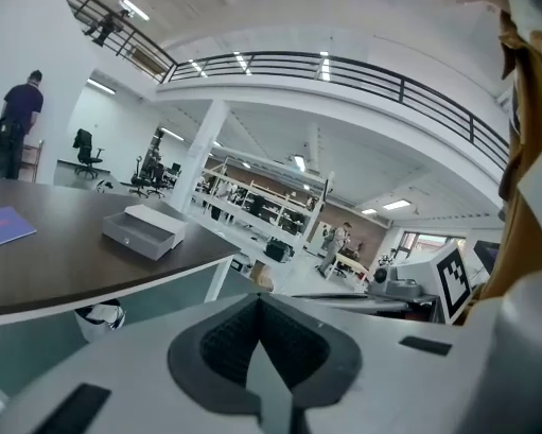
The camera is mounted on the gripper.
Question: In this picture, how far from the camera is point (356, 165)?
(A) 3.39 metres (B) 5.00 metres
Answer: A

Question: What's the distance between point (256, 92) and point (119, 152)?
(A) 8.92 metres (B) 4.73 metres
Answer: B

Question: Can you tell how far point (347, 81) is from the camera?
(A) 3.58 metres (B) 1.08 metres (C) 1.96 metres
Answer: C

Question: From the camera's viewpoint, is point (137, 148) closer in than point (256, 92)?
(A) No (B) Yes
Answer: A

